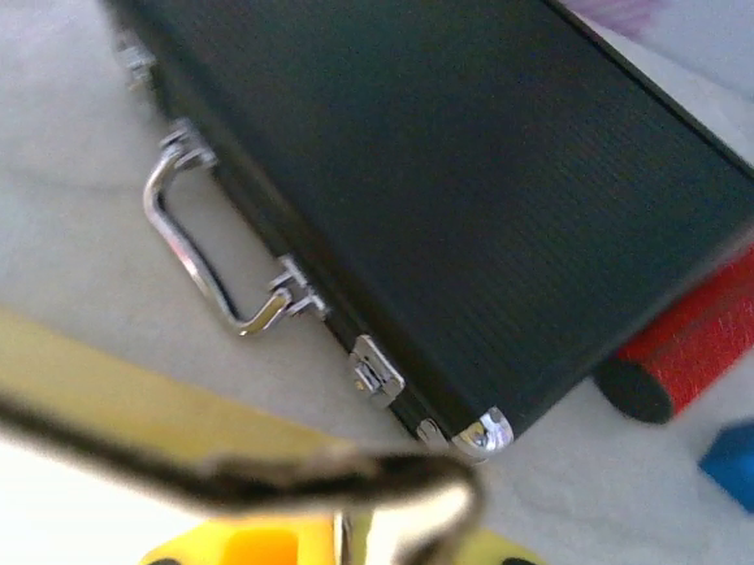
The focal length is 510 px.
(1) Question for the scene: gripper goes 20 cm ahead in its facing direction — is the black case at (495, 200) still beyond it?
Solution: No
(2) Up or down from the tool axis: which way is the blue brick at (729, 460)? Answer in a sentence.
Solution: For pointing at the blue brick at (729, 460), the required vertical shift in the end effector's frame is down.
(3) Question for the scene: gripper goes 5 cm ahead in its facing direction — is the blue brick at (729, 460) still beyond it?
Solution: Yes
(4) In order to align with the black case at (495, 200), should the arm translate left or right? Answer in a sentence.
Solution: Relative to the end effector, the black case at (495, 200) falls on the right.
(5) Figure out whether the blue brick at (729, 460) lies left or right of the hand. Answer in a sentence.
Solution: The blue brick at (729, 460) is positioned to the gripper's right.
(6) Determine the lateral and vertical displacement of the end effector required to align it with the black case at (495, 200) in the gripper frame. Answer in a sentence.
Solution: To center the black case at (495, 200) on the tool axis, the gripper moves 6.7 cm right and 2.1 cm up.
